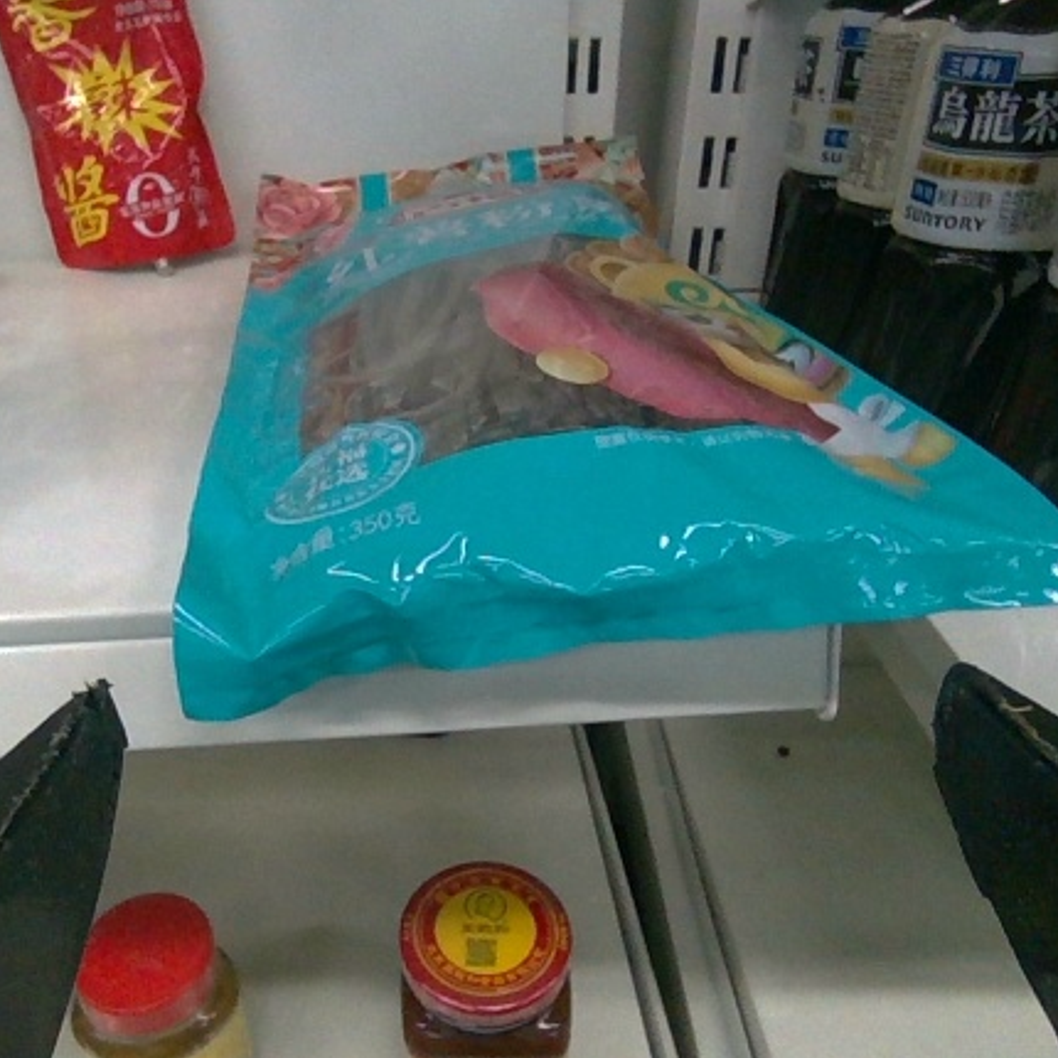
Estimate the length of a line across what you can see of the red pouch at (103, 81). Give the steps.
Actual size: about 9.1 cm
Opposite edges: (21, 105), (201, 53)
Size in the image = sqrt((201 - 21)^2 + (105 - 53)^2) = 187 px
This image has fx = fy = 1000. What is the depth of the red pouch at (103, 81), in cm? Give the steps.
Depth = focal length * actual size / size in the image = 1000 * 9.1 / 187 = 48.7 cm
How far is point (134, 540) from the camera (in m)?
0.28
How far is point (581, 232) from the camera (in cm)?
36.3
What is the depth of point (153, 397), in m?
0.37
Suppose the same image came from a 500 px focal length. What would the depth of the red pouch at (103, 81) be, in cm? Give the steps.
Depth = focal length * actual size / size in the image = 500 * 9.1 / 187 = 24.3 cm
